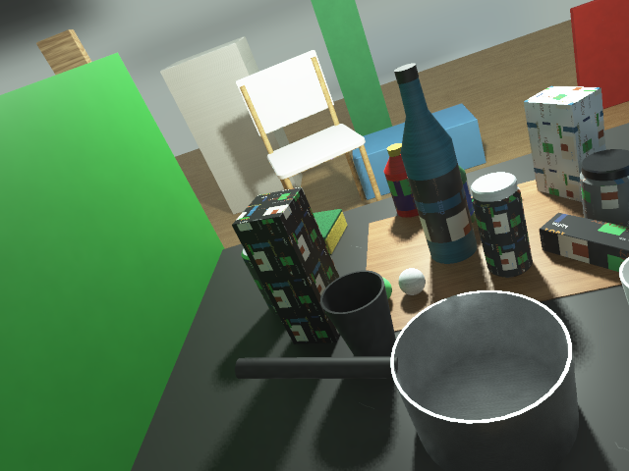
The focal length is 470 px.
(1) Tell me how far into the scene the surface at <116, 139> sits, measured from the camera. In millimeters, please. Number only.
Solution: 816
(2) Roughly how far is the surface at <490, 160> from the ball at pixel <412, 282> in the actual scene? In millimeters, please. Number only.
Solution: 2109
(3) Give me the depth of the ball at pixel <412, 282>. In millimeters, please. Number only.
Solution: 675
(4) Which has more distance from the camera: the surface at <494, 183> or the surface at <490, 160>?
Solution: surface at <490, 160>
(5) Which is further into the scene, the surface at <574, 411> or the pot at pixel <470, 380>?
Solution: pot at pixel <470, 380>
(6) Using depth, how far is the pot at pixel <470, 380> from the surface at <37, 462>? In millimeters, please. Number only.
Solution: 461
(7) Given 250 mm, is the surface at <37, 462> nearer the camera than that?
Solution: no
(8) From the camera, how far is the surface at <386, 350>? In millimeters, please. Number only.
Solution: 601
